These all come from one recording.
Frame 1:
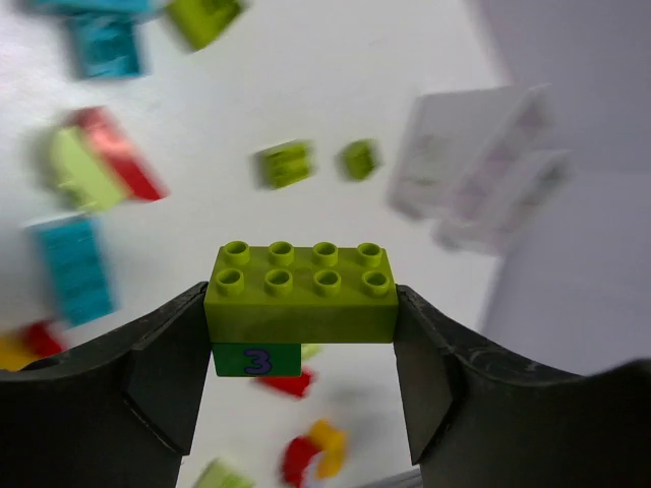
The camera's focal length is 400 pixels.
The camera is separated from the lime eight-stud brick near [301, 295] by 12.9 cm.
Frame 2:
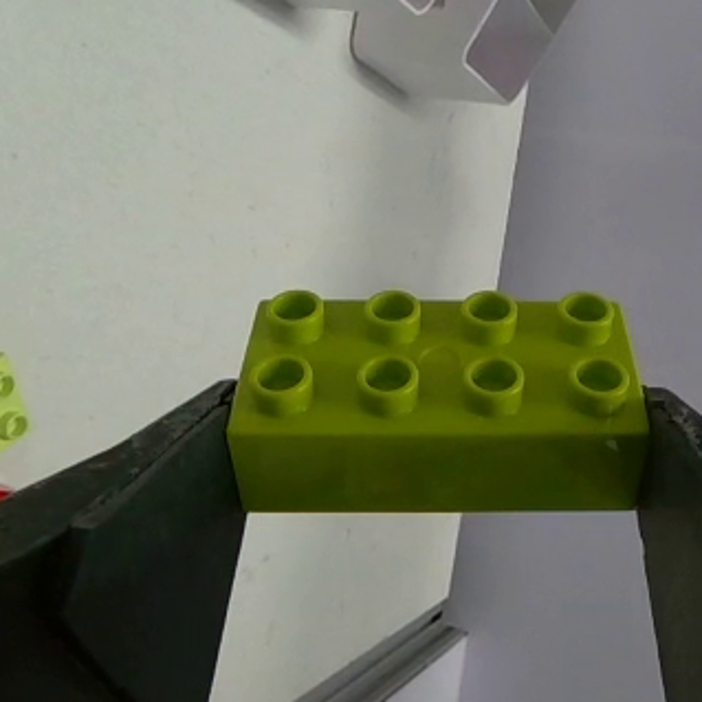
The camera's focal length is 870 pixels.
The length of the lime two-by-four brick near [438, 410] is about 6.2 cm.
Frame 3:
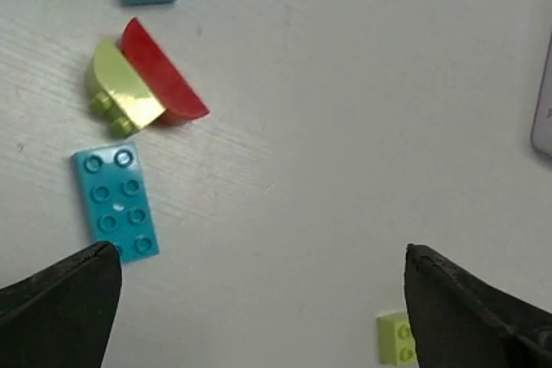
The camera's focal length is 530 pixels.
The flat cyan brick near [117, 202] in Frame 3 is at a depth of 28.4 cm.
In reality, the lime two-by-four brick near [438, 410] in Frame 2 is 3.5 cm wide.
